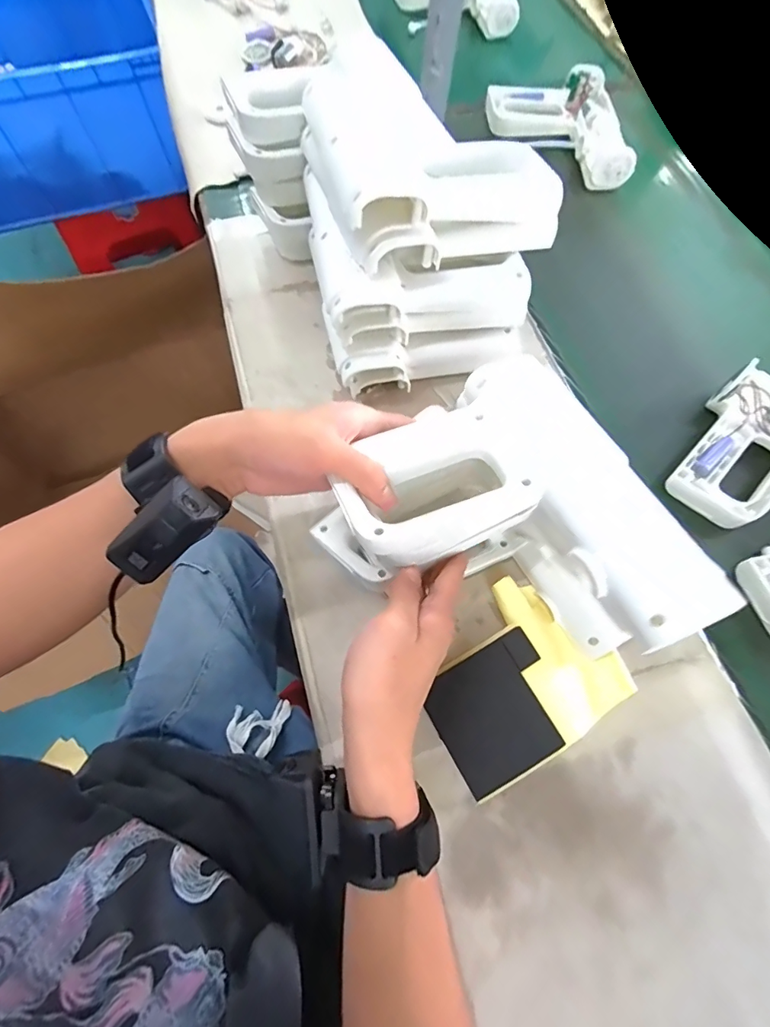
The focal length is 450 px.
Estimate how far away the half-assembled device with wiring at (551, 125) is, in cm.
66.4
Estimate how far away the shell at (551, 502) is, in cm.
29.3
